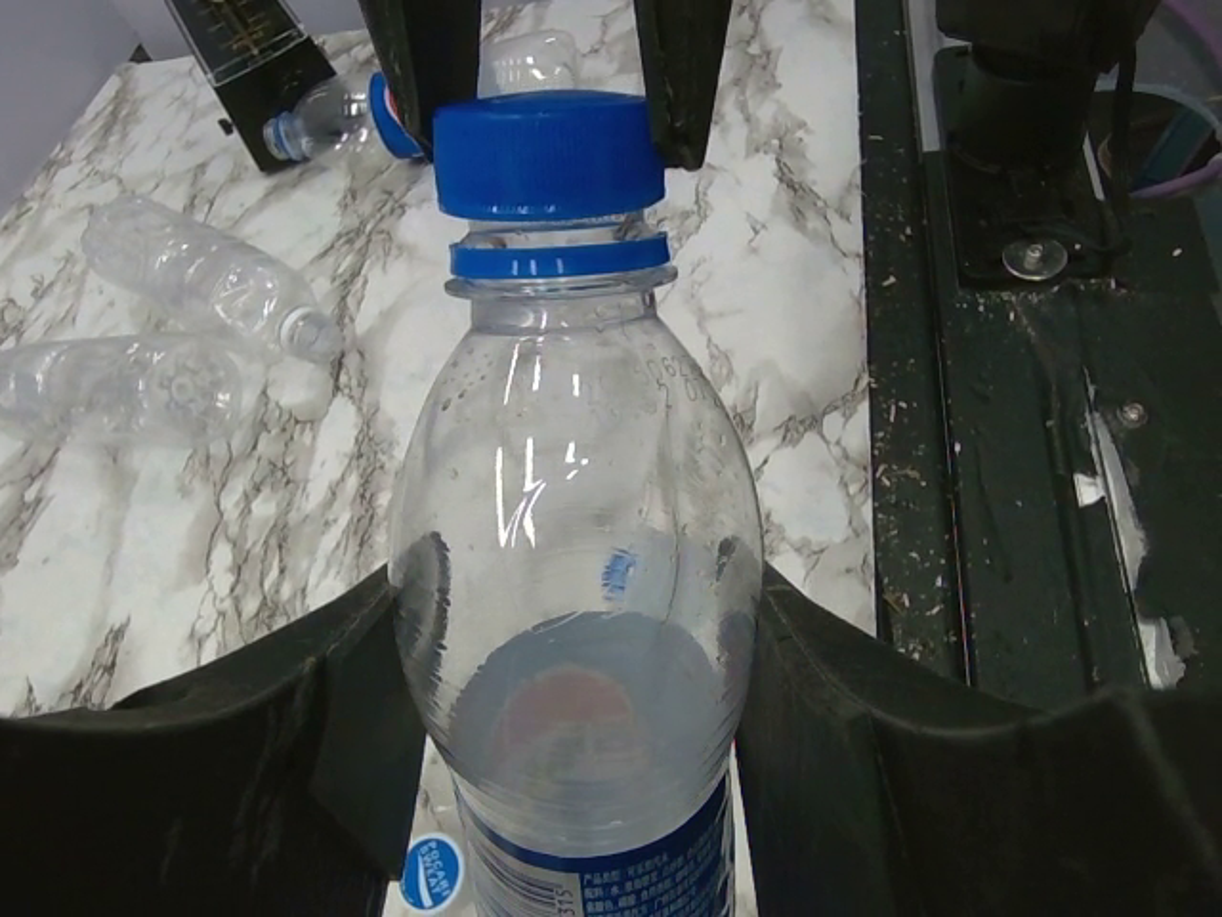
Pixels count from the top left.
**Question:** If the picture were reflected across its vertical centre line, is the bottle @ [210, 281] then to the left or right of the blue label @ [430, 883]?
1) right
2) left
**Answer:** 1) right

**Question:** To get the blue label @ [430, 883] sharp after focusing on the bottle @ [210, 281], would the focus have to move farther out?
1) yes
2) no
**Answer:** 2) no

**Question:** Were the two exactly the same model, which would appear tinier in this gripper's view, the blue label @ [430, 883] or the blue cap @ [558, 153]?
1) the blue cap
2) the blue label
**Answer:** 2) the blue label

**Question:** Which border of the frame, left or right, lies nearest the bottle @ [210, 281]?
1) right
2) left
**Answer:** 2) left

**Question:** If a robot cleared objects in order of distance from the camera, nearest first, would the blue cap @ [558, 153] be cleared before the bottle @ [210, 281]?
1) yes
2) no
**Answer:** 1) yes

